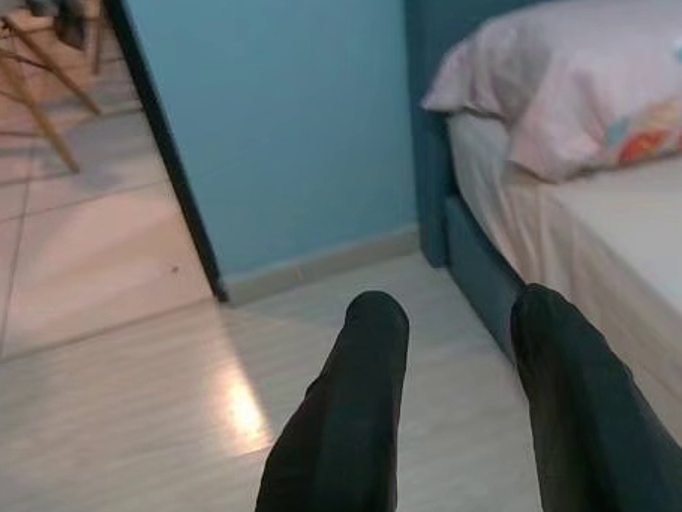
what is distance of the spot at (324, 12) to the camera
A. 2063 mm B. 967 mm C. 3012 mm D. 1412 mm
B.
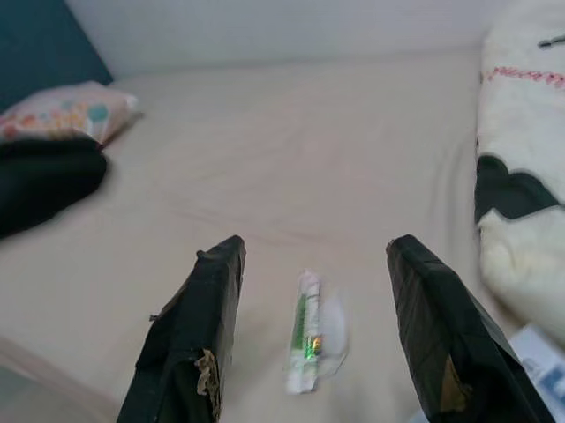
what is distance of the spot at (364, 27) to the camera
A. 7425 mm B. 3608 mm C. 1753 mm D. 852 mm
D.
